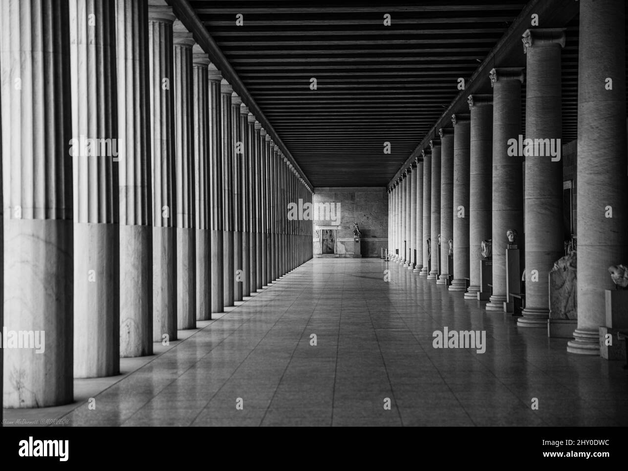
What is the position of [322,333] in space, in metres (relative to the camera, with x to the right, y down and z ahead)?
(0.22, 2.46, 17.92)

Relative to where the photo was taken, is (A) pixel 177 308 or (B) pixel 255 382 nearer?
(B) pixel 255 382

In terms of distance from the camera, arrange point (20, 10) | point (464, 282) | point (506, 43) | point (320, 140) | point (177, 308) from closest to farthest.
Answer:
point (20, 10) < point (177, 308) < point (506, 43) < point (464, 282) < point (320, 140)

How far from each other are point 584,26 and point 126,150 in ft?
32.7

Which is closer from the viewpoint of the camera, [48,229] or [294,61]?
[48,229]

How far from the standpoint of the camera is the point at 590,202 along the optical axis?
1464cm

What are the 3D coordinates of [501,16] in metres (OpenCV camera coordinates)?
(5.46, -6.36, 20.84)

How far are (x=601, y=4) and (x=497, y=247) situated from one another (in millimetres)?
10898

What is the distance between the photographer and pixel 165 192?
17.4 m

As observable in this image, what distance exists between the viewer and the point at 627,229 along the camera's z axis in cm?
1446

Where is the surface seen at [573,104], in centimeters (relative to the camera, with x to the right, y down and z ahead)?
(1286, -650, 3556)

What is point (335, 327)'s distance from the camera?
63.2ft

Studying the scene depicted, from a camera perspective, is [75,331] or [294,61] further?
[294,61]

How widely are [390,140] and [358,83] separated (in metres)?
17.3

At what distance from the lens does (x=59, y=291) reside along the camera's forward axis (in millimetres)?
10633

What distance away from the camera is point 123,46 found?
15133 millimetres

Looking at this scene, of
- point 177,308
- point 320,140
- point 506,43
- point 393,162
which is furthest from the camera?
point 393,162

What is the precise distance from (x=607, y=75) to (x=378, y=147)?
1412 inches

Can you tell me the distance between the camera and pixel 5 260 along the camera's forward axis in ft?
34.1

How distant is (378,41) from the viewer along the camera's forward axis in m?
23.3

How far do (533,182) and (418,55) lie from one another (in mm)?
7917

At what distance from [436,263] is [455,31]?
21618mm

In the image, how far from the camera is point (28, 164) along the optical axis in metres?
10.4
